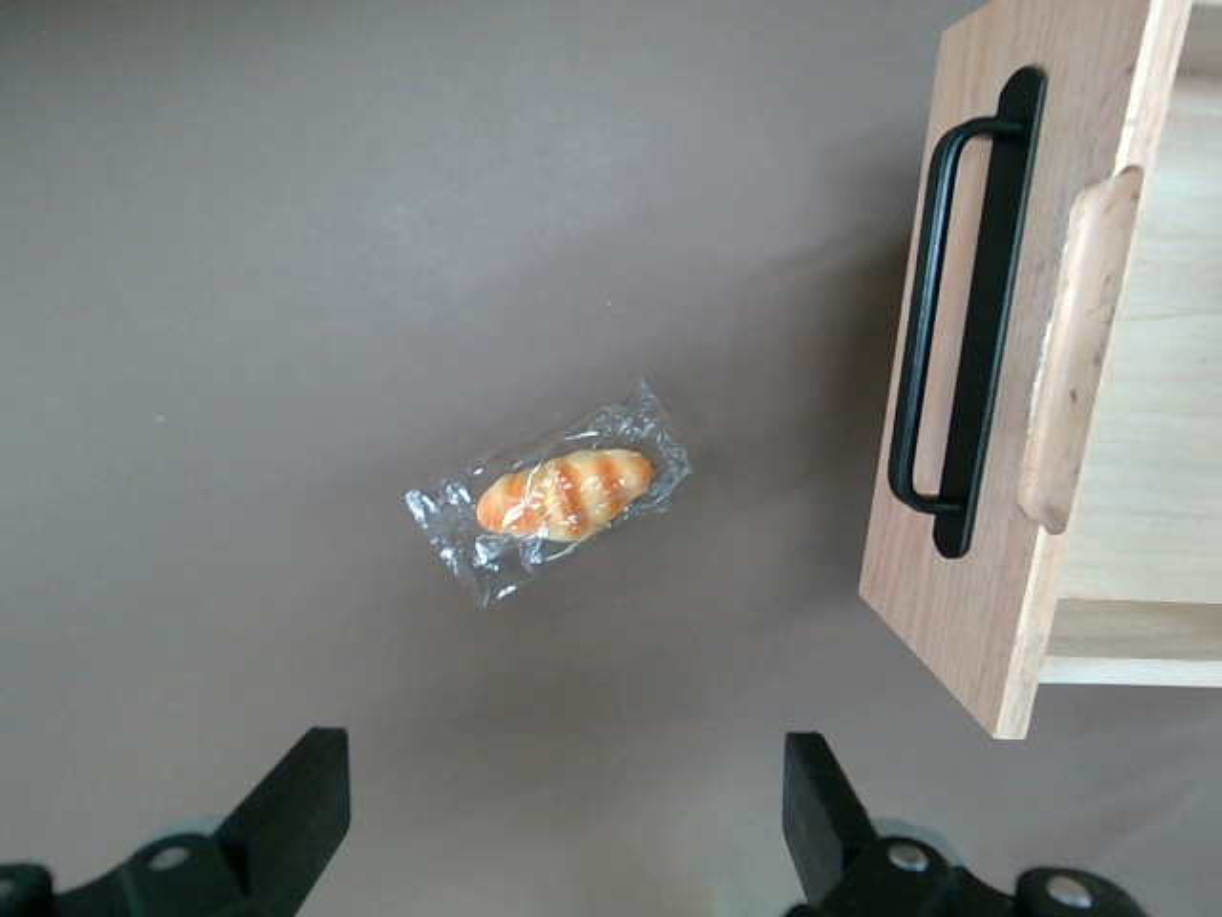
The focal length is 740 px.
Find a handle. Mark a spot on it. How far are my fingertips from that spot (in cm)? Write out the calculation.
Where the fingertips would meet: pixel (561, 706), depth ≈ 16.3 cm
Handle: pixel (1012, 128), depth ≈ 29.1 cm
Forward = object depth - fingertip depth = 29.1 - 16.3 = 12.8 cm
Right of the fingertips ≈ 16.9 cm
Down from the fingertips ≈ -18.7 cm
Total distance = √(forward² + right² + down²) = √(12.8² + 16.9² + (-18.7)²) = 28.3 cm
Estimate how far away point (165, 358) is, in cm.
49.4
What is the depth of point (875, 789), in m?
0.64
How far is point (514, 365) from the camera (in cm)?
52.3
